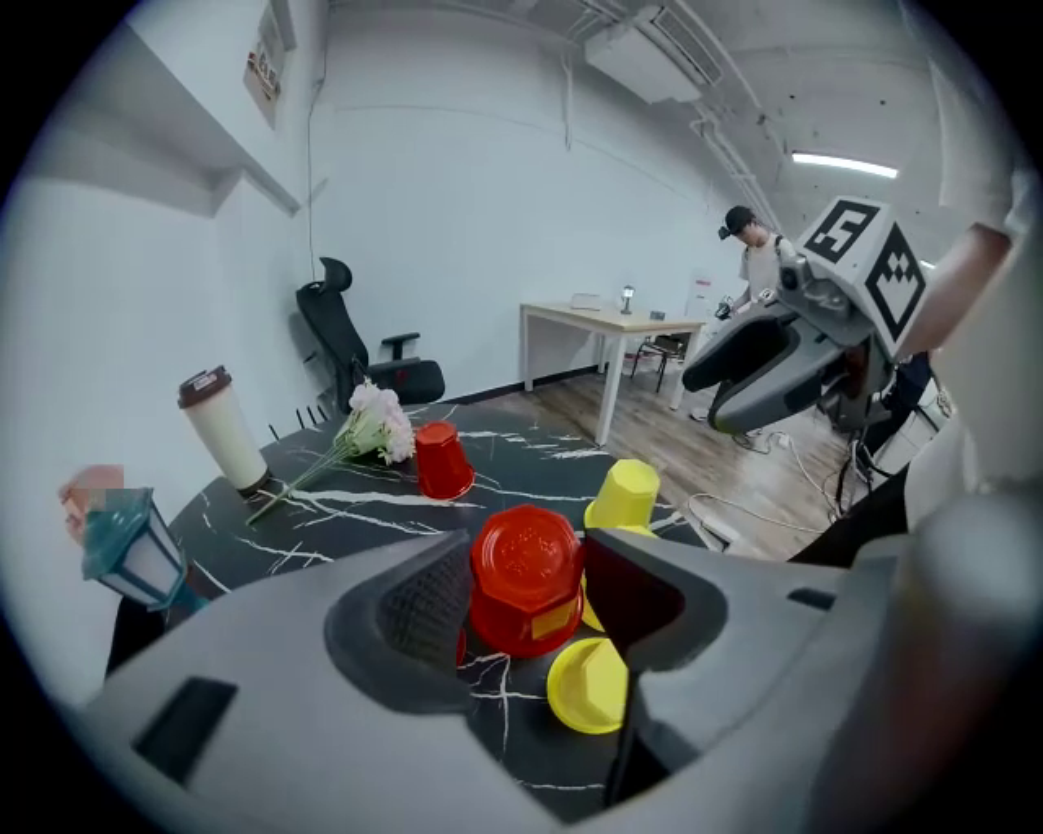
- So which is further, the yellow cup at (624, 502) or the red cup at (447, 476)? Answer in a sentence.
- I'd go with the red cup.
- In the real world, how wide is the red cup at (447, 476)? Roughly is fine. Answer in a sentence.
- I'd estimate 2 in.
